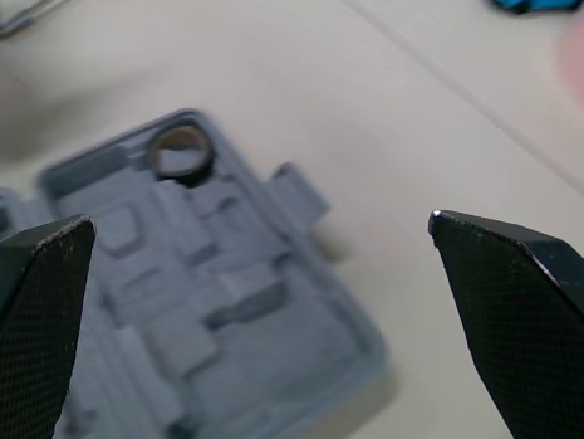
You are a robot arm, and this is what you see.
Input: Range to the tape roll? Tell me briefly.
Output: From where the picture was taken, the tape roll is about 32.1 cm away.
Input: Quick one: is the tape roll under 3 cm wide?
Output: No.
